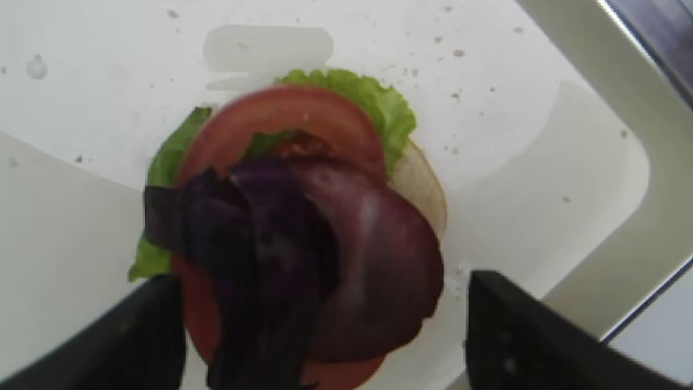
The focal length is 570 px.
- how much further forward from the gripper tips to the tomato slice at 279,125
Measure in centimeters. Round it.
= 5
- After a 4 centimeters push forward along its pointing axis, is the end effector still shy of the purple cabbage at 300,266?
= no
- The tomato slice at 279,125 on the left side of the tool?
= yes
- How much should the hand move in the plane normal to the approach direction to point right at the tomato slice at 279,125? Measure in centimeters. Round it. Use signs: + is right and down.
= (-1, -3)
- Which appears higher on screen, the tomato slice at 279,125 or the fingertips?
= the tomato slice at 279,125
